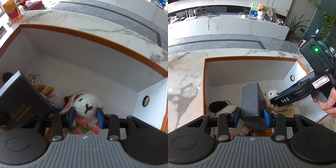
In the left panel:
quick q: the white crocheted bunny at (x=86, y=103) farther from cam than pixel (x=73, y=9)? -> no
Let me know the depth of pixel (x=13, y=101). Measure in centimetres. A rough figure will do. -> 9cm
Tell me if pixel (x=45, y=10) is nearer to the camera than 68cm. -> yes
